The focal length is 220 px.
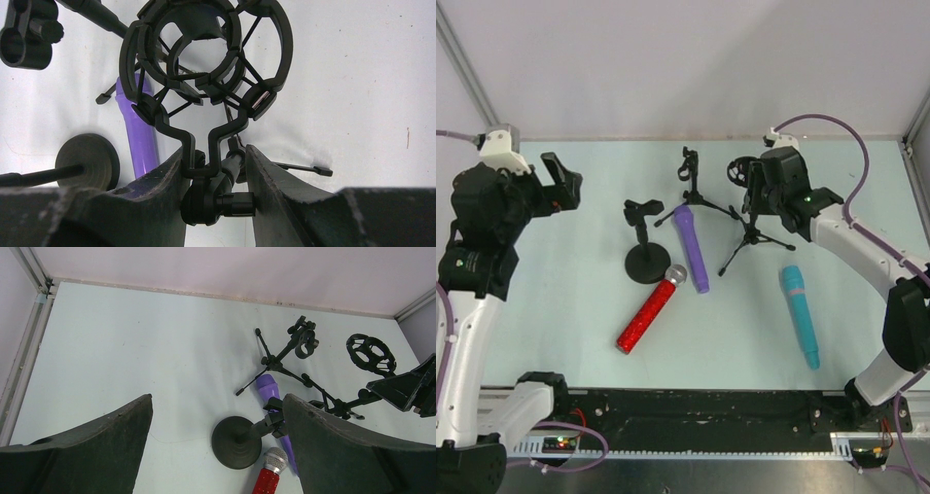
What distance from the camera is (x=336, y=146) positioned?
0.927ft

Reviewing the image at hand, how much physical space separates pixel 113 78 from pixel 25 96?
0.18 metres

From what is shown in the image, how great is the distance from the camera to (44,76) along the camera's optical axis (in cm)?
37.9

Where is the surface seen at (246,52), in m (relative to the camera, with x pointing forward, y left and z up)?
(0.310, -0.037, 0.101)

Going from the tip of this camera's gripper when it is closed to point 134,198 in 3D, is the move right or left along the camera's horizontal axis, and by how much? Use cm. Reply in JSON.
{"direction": "left", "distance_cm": 2.4}

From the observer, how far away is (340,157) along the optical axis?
0.28 m

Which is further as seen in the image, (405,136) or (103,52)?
(103,52)

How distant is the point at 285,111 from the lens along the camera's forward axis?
0.30 meters

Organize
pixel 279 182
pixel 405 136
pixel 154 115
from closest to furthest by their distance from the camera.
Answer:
pixel 279 182, pixel 154 115, pixel 405 136

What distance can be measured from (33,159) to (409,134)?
56.4cm

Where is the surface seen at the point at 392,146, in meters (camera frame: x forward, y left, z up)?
(0.269, -0.213, -0.026)

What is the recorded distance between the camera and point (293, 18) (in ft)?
0.98

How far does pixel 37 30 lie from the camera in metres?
0.15

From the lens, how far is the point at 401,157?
10.52 inches

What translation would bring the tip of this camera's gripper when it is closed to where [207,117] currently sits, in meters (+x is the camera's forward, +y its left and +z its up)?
(0.169, 0.017, 0.026)

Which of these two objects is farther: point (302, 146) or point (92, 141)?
point (92, 141)

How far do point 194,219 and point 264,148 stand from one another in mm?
212

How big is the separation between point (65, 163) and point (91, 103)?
0.337ft

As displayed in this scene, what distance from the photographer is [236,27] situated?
114 mm

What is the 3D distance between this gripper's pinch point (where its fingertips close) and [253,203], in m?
0.06

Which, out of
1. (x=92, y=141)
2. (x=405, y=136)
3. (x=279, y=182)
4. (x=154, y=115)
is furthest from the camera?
(x=92, y=141)

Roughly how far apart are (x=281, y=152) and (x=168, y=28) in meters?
0.25

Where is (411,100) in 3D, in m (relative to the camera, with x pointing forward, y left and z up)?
(0.267, -0.233, 0.030)

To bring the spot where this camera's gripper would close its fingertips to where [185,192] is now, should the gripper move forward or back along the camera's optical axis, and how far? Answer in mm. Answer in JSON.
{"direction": "back", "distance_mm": 44}

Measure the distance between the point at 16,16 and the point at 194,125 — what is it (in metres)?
0.21

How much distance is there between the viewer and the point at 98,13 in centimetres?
20.2

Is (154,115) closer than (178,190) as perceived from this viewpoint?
No
